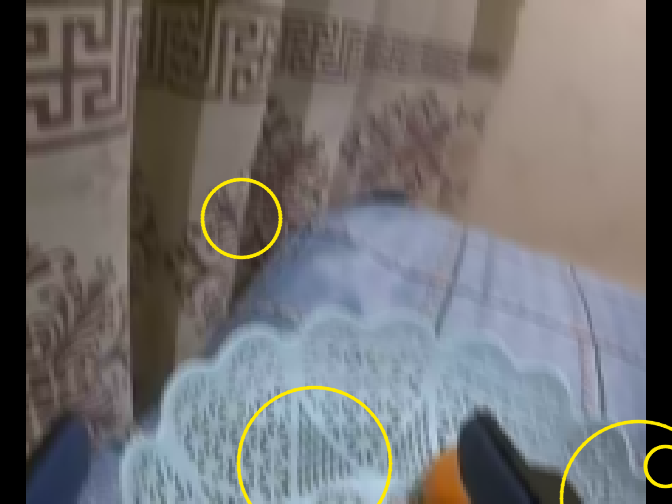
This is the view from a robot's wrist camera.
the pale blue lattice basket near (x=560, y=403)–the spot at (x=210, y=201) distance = 208 mm.
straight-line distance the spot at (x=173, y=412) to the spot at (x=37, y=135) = 108 mm.
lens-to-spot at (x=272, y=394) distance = 222 mm.
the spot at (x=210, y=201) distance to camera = 266 mm.
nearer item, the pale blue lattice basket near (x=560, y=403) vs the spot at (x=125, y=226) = The spot at (x=125, y=226).
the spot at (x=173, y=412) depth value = 175 mm.
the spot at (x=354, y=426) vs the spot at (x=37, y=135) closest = The spot at (x=37, y=135).
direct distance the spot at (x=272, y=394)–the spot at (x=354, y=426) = 46 mm.
